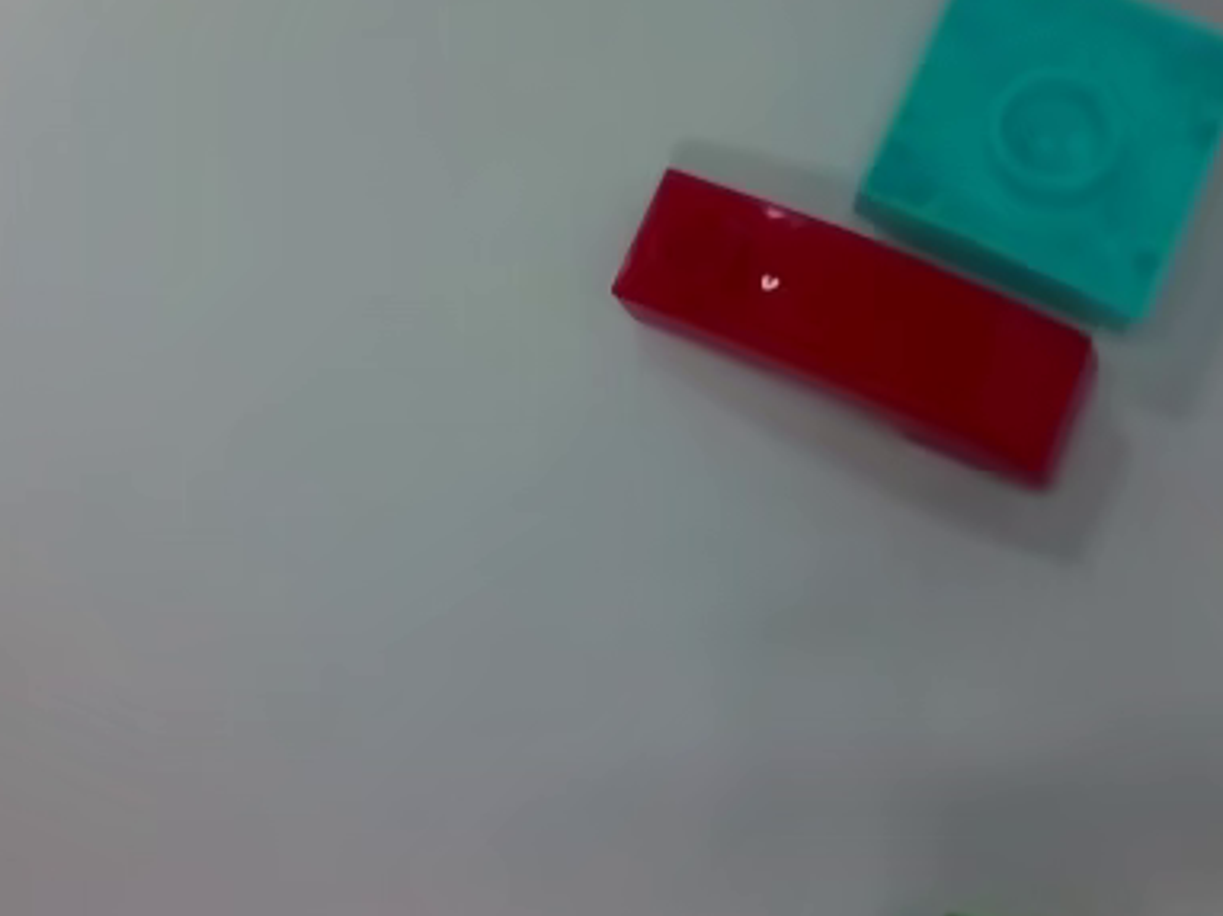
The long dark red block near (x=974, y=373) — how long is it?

About 4.8 cm.

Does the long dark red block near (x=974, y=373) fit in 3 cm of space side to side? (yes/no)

Yes.

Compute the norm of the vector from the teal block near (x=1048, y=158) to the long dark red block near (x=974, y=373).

About 2.4 cm.

